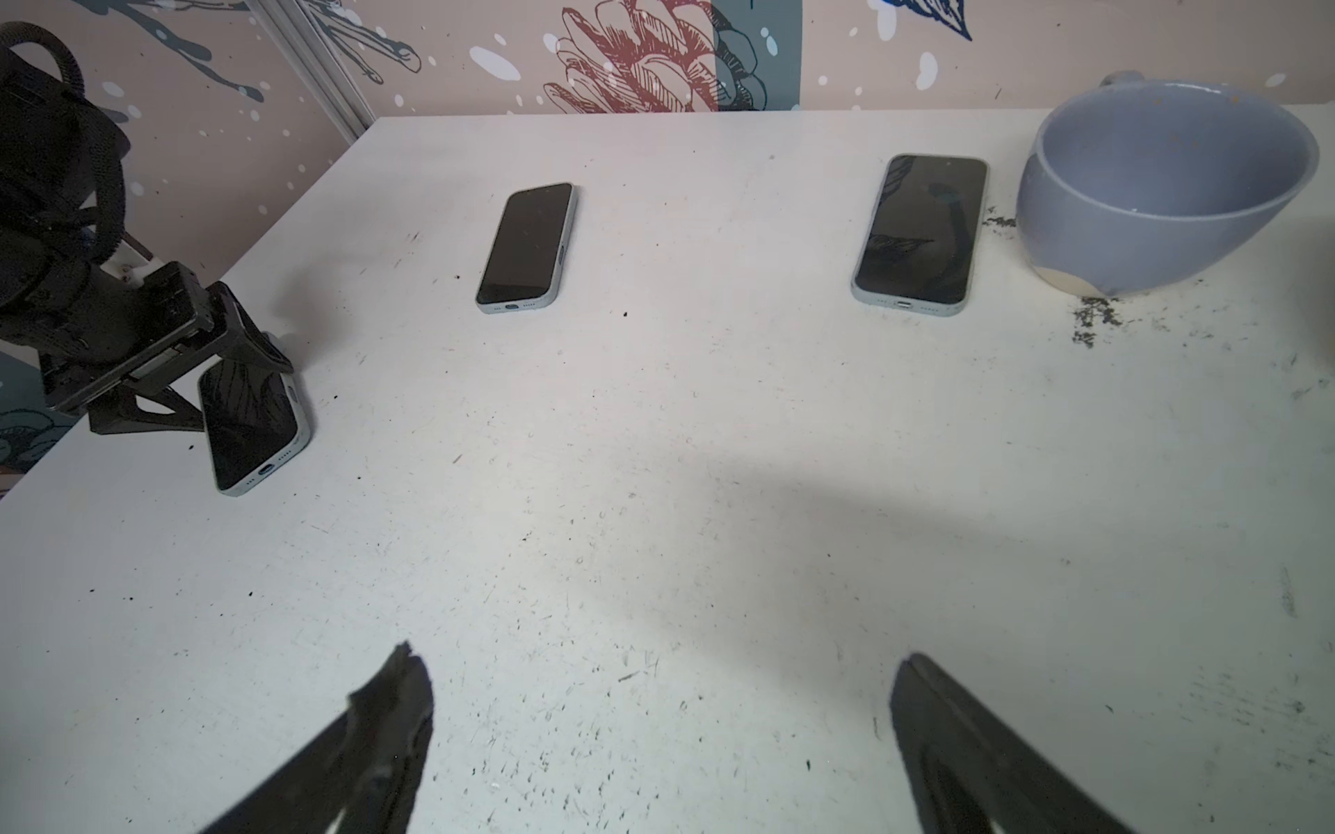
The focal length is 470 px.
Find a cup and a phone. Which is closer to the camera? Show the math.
Cup: pixel (1165, 166), depth: about 29.1 cm
Phone: pixel (915, 265), depth: about 33.3 cm
Compare the depths: 29.1 < 33.3
Closer to the camera: cup
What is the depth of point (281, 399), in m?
0.391
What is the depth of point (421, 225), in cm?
50.7
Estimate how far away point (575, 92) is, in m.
0.559
